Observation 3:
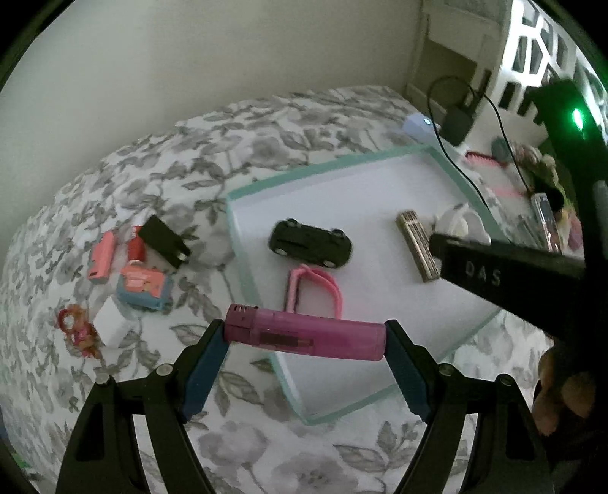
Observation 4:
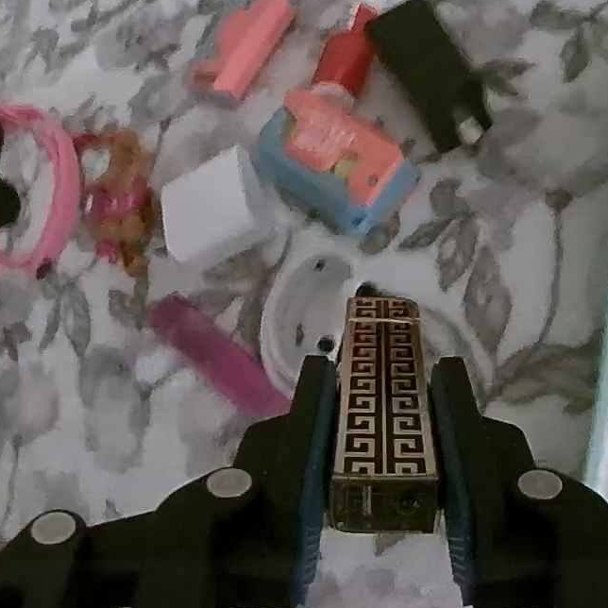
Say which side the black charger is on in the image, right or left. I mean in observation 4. Right
